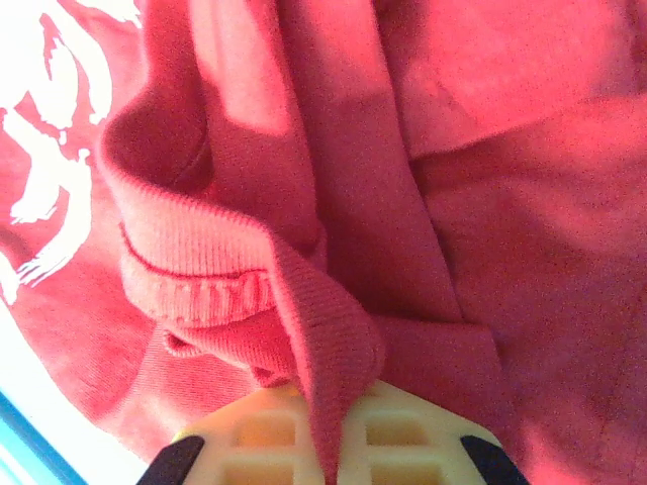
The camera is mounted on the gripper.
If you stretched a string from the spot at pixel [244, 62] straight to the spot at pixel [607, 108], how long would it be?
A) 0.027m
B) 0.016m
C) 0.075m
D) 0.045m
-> C) 0.075m
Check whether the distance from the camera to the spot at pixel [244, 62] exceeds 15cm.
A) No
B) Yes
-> A) No
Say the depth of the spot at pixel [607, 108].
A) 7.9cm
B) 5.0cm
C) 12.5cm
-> A) 7.9cm
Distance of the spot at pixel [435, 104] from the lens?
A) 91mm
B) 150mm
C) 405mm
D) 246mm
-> A) 91mm
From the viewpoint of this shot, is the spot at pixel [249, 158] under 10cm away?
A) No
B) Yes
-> B) Yes
